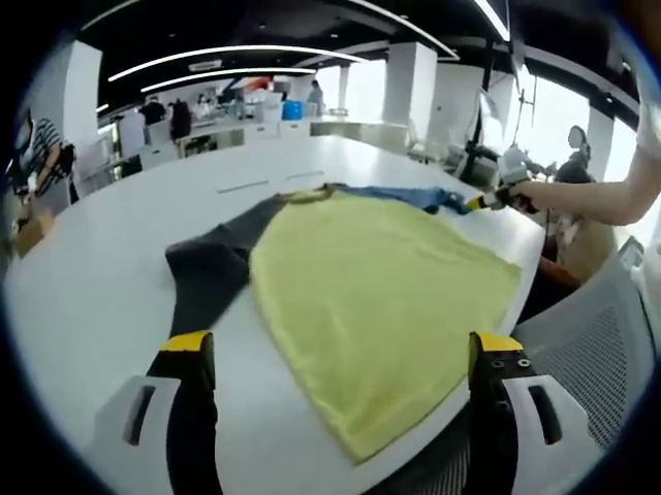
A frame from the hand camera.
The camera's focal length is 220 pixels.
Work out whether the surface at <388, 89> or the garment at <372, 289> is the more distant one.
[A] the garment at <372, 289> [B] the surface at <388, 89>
B
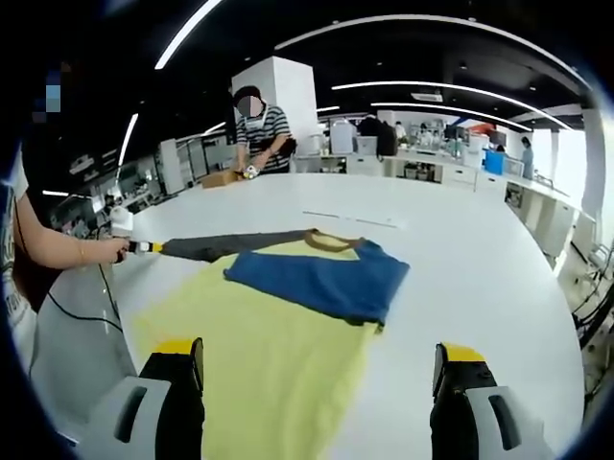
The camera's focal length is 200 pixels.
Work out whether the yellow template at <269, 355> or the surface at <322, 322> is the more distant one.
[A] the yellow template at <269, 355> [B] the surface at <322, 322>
B
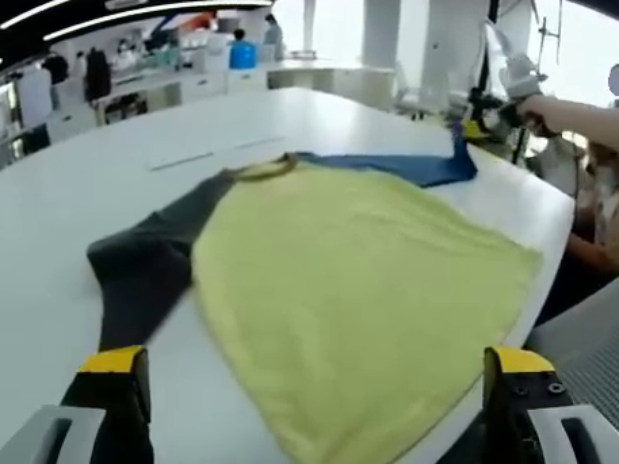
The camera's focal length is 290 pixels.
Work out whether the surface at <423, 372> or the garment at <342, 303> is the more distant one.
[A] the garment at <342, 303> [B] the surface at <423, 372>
A
